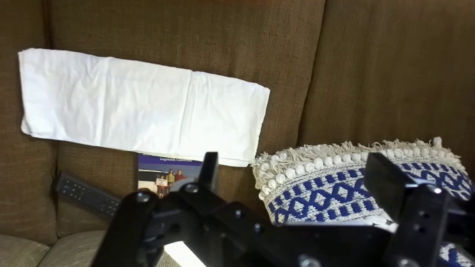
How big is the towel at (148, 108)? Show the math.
Real size ~ 46.9 cm
Endpoints: (21, 89), (261, 125)
Size in the image = sqrt((261 - 21)**2 + (125 - 89)**2) = 243 px
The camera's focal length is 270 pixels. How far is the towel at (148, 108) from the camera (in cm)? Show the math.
Distance from the camera = focal length * real size / size in the image = 270 * 46.9 / 243 = 52.1 cm
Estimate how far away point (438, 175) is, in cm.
51.1
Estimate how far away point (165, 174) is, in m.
0.573
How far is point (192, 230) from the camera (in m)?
0.117
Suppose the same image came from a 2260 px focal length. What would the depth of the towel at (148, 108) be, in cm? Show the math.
Distance from the camera = focal length * real size / size in the image = 2260 * 46.9 / 243 = 436.2 cm
